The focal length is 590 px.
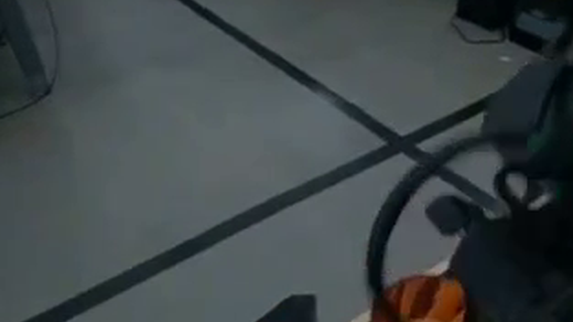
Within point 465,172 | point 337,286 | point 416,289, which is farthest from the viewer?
point 465,172

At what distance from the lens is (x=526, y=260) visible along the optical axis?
30.6cm

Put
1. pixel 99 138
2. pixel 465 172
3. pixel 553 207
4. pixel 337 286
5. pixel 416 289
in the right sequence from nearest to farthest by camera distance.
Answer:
pixel 553 207 → pixel 416 289 → pixel 337 286 → pixel 465 172 → pixel 99 138

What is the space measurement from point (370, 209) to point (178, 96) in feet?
3.484

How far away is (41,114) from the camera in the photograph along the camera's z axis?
98.44 inches

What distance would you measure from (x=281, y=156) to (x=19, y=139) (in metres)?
0.979

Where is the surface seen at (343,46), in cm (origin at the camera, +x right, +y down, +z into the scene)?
(28.5, -55.2, 294.6)

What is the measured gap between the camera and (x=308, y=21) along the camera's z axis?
10.473ft

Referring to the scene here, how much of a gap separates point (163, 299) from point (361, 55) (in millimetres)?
1642

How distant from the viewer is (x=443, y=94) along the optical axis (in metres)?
2.575

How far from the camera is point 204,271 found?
5.814 feet

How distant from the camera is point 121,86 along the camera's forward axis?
2.684m

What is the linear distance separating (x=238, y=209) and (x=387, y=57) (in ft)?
4.085

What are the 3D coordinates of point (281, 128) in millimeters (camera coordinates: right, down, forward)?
(-15, -123, 2402)

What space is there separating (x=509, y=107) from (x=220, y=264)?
1563 mm

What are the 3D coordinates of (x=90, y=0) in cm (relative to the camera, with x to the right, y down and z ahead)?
(-103.3, -84.7, 341.2)

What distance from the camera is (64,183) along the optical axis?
6.974ft

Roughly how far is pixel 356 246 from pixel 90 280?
78.6 cm

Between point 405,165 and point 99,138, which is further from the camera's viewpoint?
point 99,138

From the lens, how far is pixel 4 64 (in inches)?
111.35

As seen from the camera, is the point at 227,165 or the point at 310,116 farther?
the point at 310,116

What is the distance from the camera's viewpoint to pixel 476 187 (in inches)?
80.48

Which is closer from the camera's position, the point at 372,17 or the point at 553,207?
the point at 553,207
